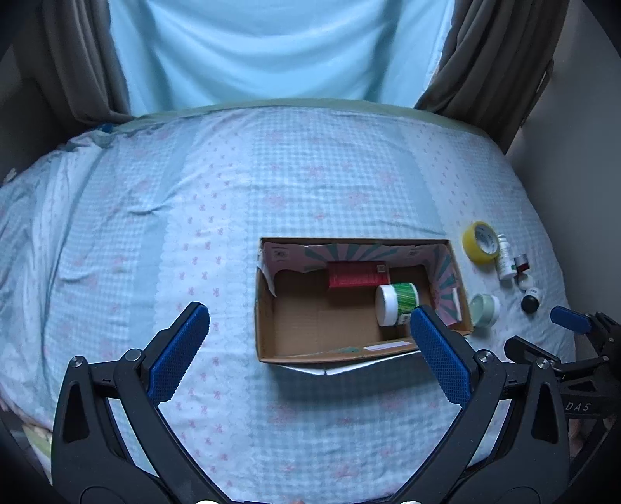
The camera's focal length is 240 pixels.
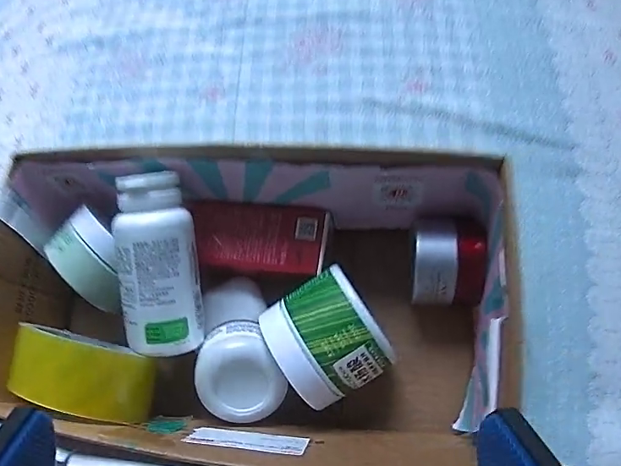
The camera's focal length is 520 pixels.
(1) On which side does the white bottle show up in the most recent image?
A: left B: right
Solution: A
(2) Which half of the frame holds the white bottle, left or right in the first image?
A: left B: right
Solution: B
